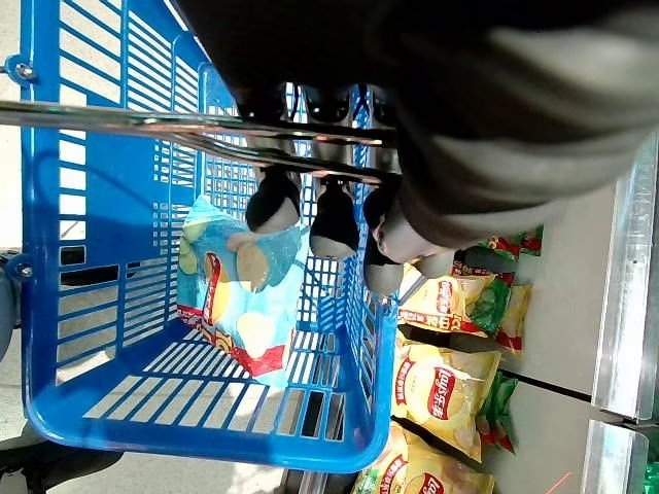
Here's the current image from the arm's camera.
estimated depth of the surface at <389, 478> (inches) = 24.1
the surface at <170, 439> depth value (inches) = 8.5
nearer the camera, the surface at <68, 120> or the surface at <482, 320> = surface at <68, 120>
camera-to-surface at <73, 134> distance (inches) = 9.3
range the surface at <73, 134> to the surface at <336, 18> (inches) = 10.7
